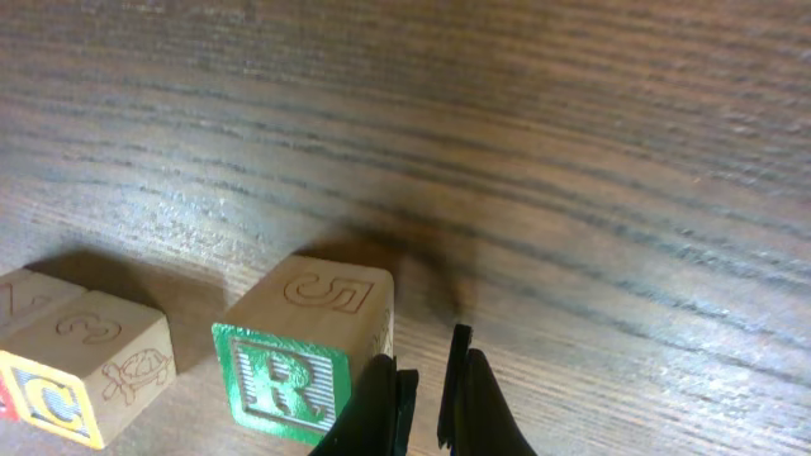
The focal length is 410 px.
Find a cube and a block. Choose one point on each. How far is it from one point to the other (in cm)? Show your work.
Cube: pixel (34, 293), depth ≈ 13.1 cm
Block: pixel (306, 328), depth ≈ 8.6 cm
Offset in the image plane ≈ 9.8 cm
Depth offset = 13.1 − 8.6 = 4.5 cm
Straight-line distance = √(offset in the image plane² + depth offset²) = √(9.8² + 4.5²) = 10.8 cm
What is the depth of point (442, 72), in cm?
8.0
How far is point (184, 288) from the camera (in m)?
0.12
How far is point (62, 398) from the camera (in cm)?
11.2
